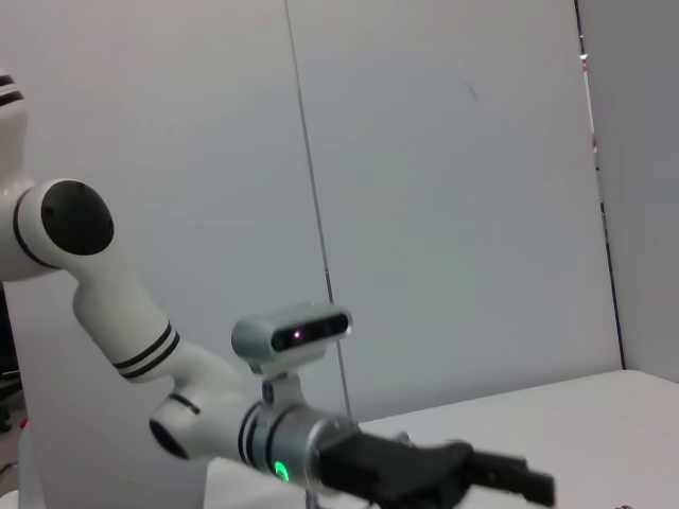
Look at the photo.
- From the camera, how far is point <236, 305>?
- It's 87.1 centimetres away.
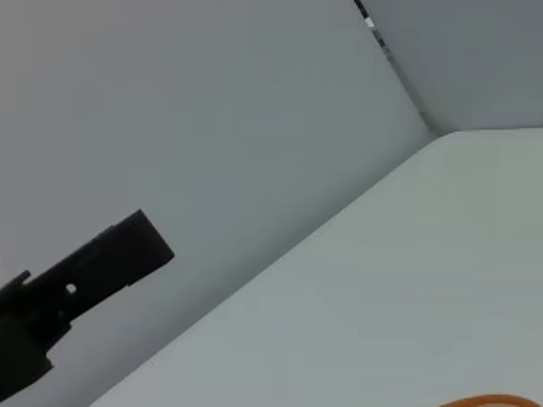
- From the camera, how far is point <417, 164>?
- It's 88.5 centimetres away.
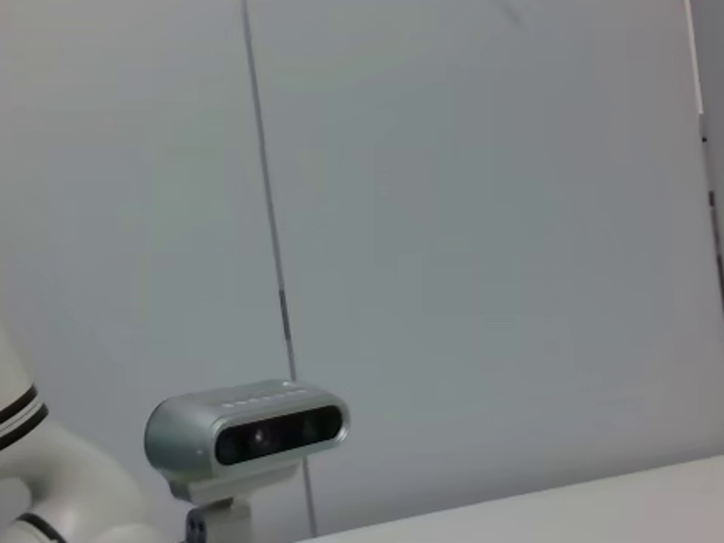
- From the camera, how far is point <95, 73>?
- It's 84.1 centimetres away.
